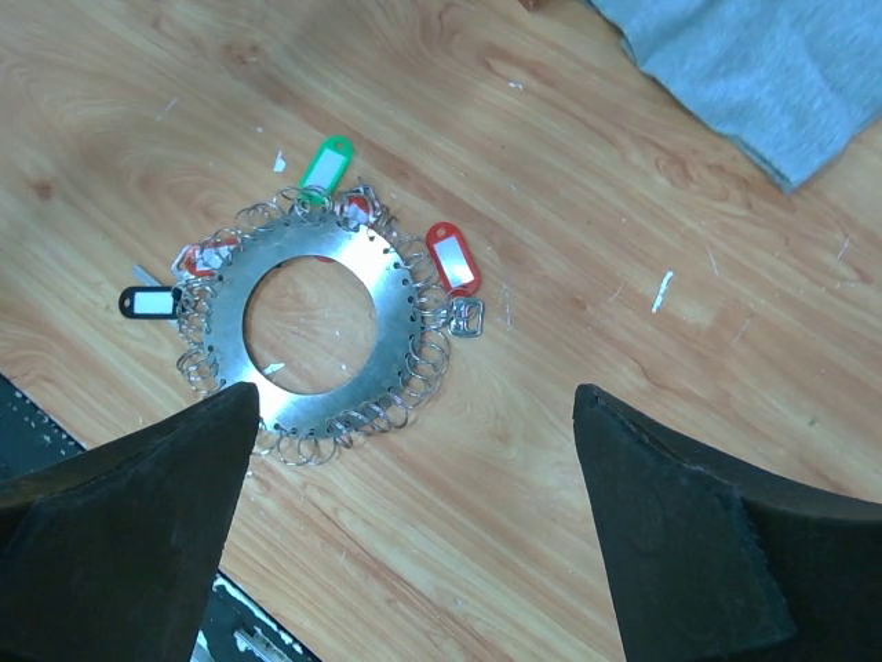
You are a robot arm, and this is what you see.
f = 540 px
<question>Measured side to side, is the red tag at 460,276 larger than 0.04 meters?</question>
<answer>no</answer>
<question>Report the point-to-point distance between the green tag at 325,171 and the red tag at 460,276. Tell me briefly.</question>
<answer>Looks like 0.111 meters.</answer>
<question>So how long's the red tag at 460,276? Tell me briefly.</question>
<answer>0.049 meters.</answer>
